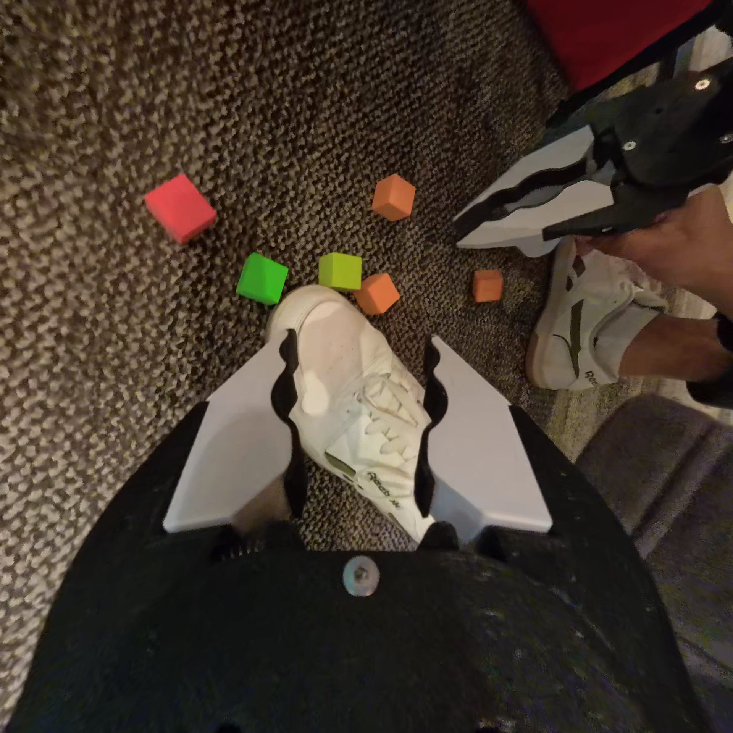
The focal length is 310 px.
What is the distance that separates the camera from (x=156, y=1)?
17.9 centimetres

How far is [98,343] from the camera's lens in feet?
0.59

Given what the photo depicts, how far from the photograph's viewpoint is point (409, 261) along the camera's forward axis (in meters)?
0.31

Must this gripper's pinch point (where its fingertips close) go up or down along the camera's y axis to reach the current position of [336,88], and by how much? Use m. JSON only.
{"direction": "up", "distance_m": 0.208}

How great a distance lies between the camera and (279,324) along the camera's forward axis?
20.7 cm

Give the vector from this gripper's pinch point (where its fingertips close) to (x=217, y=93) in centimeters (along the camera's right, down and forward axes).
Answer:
(-9.8, -16.4, 4.9)

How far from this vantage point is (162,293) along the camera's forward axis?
0.644ft

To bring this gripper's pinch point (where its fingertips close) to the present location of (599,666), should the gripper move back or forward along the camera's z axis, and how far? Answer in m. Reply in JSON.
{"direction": "back", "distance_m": 0.111}

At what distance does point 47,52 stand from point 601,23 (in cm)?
50.4

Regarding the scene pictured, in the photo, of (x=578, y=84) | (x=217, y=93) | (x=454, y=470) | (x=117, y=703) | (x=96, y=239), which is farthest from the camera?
(x=578, y=84)

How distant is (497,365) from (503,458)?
0.36m

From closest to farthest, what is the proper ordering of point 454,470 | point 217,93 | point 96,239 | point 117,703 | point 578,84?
point 117,703 < point 454,470 < point 96,239 < point 217,93 < point 578,84

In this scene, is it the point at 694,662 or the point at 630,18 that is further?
the point at 630,18

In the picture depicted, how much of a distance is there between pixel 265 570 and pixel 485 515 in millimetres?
43

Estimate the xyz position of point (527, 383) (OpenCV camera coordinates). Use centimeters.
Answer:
(23.8, 2.6, 45.6)

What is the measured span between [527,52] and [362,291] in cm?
39.1

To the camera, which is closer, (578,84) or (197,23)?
(197,23)

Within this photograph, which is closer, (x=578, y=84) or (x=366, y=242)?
(x=366, y=242)

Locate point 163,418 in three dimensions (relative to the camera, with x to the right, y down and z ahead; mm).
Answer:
(-134, 35, 203)

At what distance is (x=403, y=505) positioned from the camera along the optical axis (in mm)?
229

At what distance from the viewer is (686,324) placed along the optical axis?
35.3cm

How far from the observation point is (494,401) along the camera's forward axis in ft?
0.31

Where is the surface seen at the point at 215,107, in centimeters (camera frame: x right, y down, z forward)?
(-9.9, -17.0, 20.1)

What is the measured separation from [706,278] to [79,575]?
368 mm

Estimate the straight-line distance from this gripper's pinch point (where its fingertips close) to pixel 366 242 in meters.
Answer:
0.16

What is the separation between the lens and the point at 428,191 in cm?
31.2

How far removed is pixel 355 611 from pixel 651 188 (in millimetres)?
263
